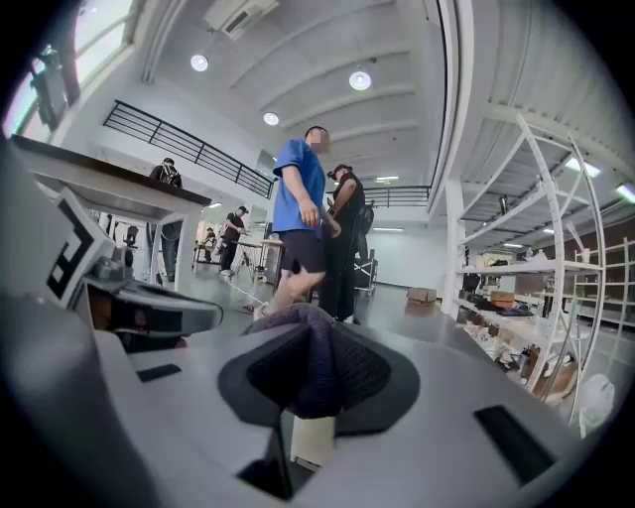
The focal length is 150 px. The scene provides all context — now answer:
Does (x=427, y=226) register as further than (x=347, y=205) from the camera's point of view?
Yes

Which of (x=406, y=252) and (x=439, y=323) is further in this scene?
(x=406, y=252)

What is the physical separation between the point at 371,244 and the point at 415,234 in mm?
1774

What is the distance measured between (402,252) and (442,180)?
3410 mm

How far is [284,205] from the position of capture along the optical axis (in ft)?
2.881

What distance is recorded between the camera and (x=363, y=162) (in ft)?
20.812

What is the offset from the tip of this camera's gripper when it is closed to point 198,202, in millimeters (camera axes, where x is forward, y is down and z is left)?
(356, -230, 444)

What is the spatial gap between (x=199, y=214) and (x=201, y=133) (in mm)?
5724

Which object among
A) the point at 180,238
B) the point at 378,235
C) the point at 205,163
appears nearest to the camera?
the point at 180,238

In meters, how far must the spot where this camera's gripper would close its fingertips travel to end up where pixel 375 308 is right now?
2.404

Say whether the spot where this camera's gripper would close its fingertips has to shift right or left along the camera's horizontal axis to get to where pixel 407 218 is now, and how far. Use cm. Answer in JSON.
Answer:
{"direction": "right", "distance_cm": 297.2}

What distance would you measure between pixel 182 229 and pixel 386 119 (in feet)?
20.889

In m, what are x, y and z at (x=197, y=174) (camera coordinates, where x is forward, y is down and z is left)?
(3.629, -2.365, 3.767)

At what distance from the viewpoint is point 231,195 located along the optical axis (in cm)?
467.8

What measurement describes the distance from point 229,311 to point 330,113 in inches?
251.66

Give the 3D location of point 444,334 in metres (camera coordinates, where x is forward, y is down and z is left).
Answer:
(1.183, 0.911, -1.340)

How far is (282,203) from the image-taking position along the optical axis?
35.06 inches

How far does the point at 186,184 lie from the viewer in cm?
366.2

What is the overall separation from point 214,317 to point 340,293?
1.306 meters

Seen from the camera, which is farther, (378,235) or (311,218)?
(378,235)

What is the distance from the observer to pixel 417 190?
182.14 inches

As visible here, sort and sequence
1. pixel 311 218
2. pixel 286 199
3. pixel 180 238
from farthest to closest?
pixel 286 199
pixel 311 218
pixel 180 238

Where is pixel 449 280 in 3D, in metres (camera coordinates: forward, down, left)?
(1.907, 0.492, -2.103)

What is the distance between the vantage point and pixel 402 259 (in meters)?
5.319

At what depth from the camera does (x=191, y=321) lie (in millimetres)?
96

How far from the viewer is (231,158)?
432.3 centimetres

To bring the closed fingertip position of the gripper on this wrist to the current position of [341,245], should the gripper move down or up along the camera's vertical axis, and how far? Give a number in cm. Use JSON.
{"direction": "up", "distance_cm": 8.8}
